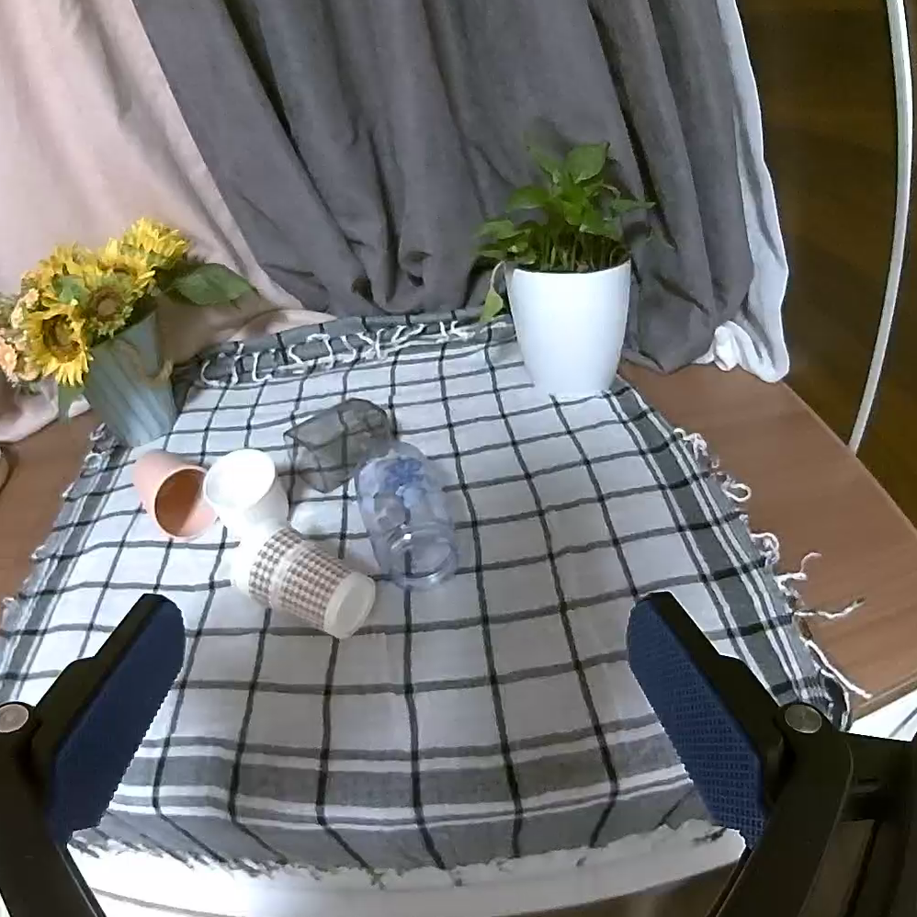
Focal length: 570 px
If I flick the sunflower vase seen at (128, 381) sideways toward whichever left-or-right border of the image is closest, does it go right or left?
left
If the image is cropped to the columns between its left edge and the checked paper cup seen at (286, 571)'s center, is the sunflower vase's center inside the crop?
yes
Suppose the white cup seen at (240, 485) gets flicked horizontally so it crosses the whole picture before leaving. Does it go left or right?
right
